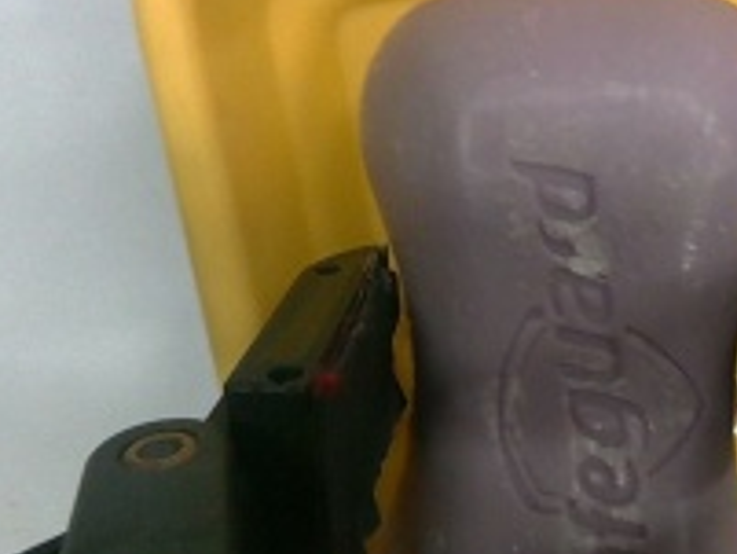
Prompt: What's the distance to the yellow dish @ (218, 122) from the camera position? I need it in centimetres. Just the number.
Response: 9.1

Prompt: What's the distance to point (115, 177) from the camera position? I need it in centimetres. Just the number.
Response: 13.0

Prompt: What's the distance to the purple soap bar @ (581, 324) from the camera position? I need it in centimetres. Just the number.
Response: 7.1

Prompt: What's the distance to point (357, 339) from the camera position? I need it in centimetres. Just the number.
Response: 7.7

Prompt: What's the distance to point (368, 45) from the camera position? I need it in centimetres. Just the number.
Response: 11.0

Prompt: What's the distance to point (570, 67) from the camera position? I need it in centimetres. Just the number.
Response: 6.7

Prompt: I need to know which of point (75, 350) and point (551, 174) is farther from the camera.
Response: point (75, 350)

